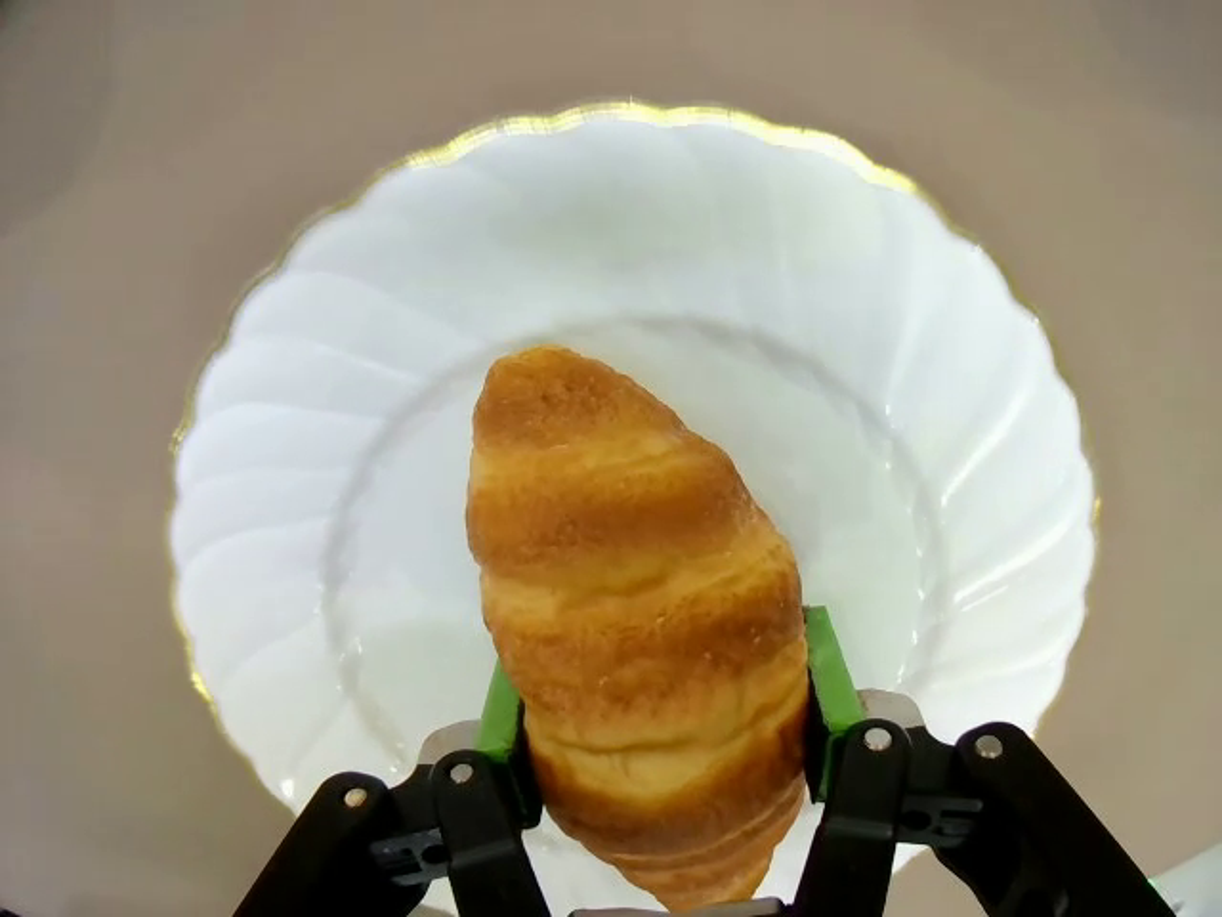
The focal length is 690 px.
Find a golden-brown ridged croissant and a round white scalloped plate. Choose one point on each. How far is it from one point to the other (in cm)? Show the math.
Golden-brown ridged croissant: pixel (632, 574), depth ≈ 11.1 cm
Round white scalloped plate: pixel (938, 383), depth ≈ 12.9 cm
Offset across the image ≈ 7.1 cm
Depth offset = 12.9 - 11.1 = 1.8 cm
Straight-line distance = √(offset across the image² + depth offset²) = √(7.1² + 1.8²) = 7.3 cm
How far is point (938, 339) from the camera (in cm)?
12.5
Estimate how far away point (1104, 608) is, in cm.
16.0
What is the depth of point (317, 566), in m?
0.146
